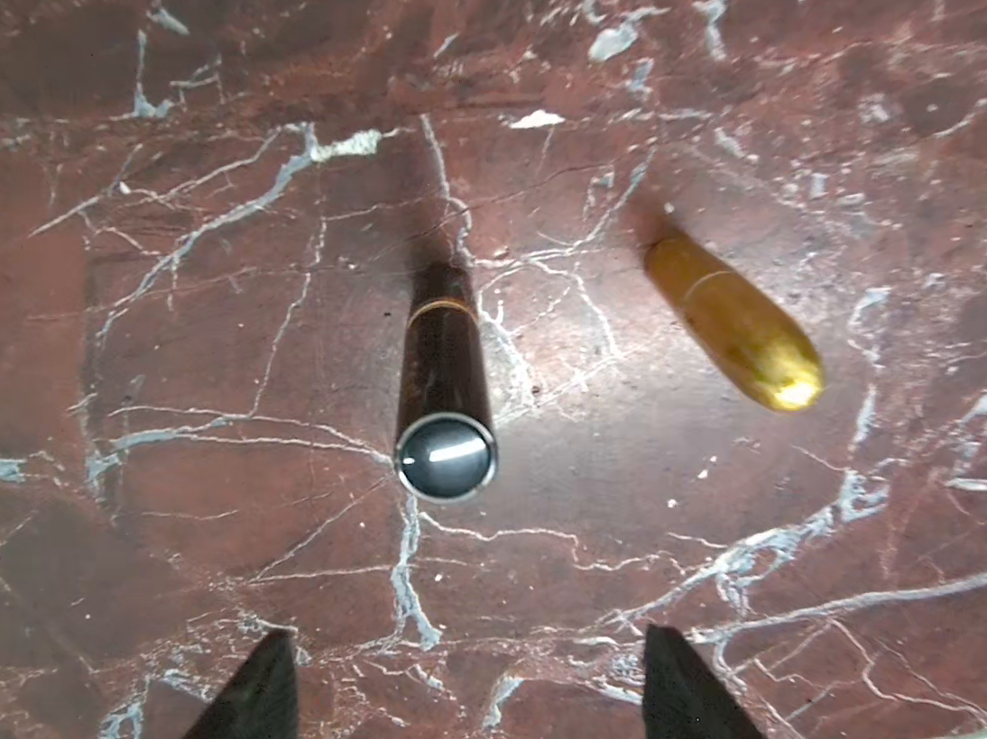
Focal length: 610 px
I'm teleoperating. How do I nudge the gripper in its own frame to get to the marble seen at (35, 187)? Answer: left by 12.4 cm, then up by 3.9 cm, then forward by 10.7 cm
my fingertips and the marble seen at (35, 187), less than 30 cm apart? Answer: yes
